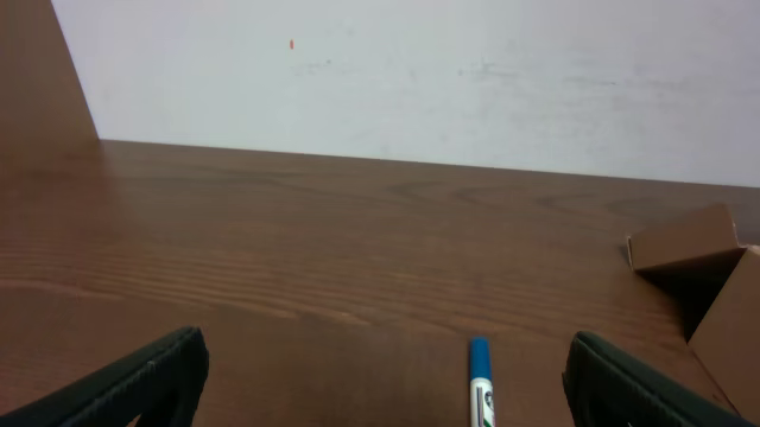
Q: How far does the TCP still need to travel forward to reach the level of the blue marker? Reply in plain English.
A: 110 millimeters along the approach axis.
Q: Do we move right or left to line up with the blue marker? Reply in plain English.
A: Should be right.
